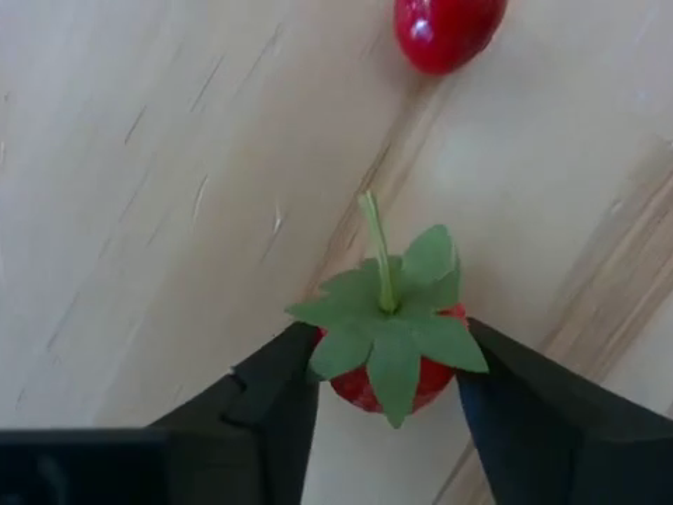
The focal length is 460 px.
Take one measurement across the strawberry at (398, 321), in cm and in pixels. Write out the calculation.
Physical span ≈ 3.9 cm
Edges: (347, 400), (451, 242)
Span in the image = √((451 - 347)² + (400 - 242)²) = 189 px
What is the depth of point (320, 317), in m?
0.091
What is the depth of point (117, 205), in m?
0.104
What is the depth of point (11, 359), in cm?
10.6
